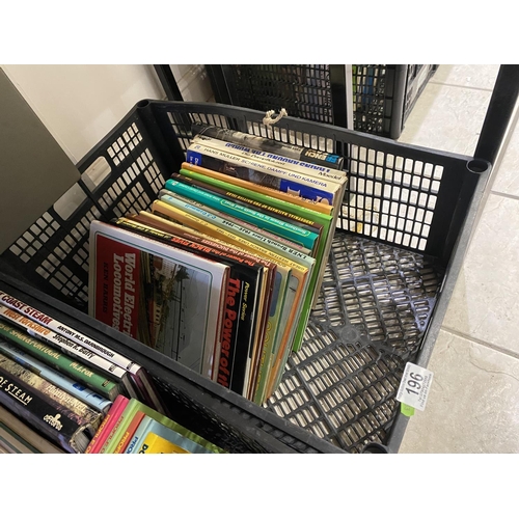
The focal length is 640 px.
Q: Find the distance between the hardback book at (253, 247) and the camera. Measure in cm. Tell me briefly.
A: The camera is 102.2 cm from the hardback book at (253, 247).
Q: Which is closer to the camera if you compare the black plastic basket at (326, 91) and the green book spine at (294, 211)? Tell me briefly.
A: The nearer one is the green book spine.
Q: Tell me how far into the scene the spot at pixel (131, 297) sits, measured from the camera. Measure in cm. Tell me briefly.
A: 107.6 cm.
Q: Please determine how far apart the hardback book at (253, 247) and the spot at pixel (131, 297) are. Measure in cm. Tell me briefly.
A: It comes to 22.9 cm.
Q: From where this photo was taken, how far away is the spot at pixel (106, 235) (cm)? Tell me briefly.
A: 104.5 cm or so.
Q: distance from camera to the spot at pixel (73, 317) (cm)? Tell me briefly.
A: Depth: 89.8 cm.
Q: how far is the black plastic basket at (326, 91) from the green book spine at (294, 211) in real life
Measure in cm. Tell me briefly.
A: Estimated: 46.8 cm.
